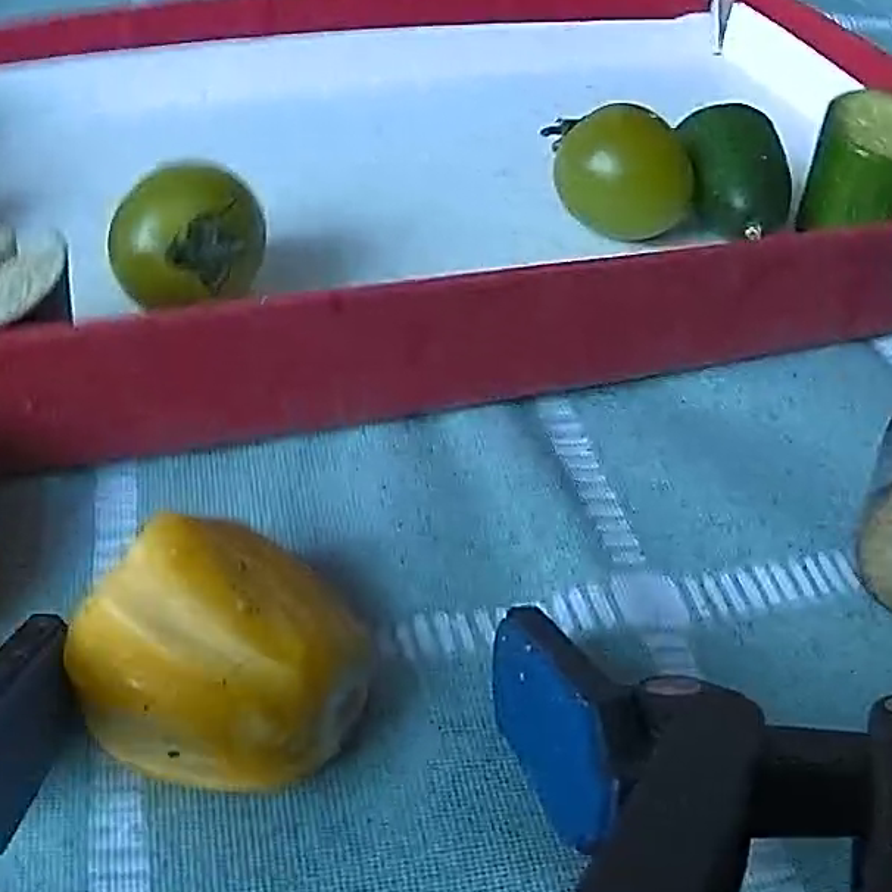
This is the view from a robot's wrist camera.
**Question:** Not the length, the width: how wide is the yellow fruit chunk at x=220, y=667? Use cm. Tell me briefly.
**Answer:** Best guess: 4.1 centimetres.

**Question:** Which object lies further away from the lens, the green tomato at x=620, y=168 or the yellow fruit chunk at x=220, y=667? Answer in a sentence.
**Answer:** The farther one is the green tomato.

